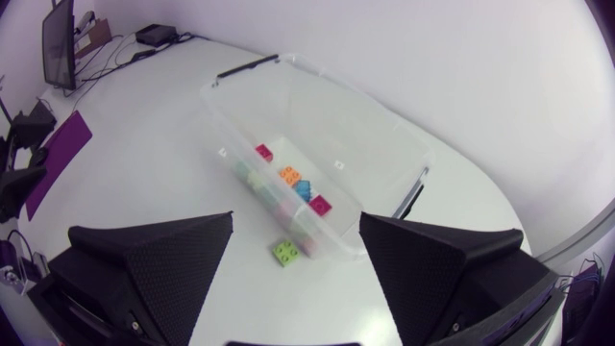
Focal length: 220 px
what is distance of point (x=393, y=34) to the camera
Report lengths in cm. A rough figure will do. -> Looks like 43 cm.
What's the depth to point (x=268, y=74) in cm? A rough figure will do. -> It's roughly 33 cm from the lens.
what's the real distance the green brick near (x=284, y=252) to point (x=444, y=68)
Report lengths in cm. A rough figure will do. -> About 53 cm.
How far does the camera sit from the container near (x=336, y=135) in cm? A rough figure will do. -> 36 cm from the camera.
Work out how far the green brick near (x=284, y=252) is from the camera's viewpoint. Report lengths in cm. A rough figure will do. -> Looks like 31 cm.
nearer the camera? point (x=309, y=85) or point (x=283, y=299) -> Should be point (x=283, y=299).
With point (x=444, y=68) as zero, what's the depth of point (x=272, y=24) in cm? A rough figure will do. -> 16 cm farther.
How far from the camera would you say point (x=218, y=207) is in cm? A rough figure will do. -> Somewhere near 35 cm.
